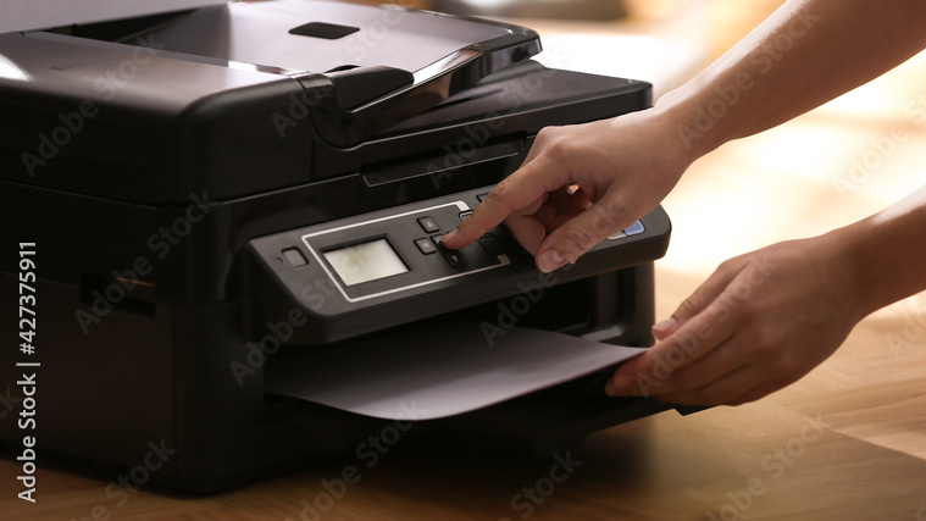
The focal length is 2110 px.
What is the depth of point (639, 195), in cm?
117.1
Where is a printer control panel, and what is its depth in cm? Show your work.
Pixel: (414, 266)
Endpoints: (253, 284), (666, 240)
Span in pixels = √((666 − 253)² + (284 − 240)²) = 415 px
Physical span ≈ 21.3 cm
Distance from the camera = focal length × physical span / span in pixels = 2110 × 21.3 / 415 = 108.3 cm
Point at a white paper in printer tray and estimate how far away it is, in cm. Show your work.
Pixel: (438, 369)
Endpoints: (266, 383), (639, 350)
Span in pixels = √((639 − 266)² + (383 − 350)²) = 374 px
Physical span ≈ 19.7 cm
Distance from the camera = focal length × physical span / span in pixels = 2110 × 19.7 / 374 = 111.1 cm
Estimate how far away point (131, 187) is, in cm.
105.6
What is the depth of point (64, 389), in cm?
109.9
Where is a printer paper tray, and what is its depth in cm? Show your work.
Pixel: (556, 415)
Endpoints: (420, 430), (700, 408)
Span in pixels = √((700 − 420)² + (430 − 408)²) = 281 px
Physical span ≈ 14.9 cm
Distance from the camera = focal length × physical span / span in pixels = 2110 × 14.9 / 281 = 111.9 cm
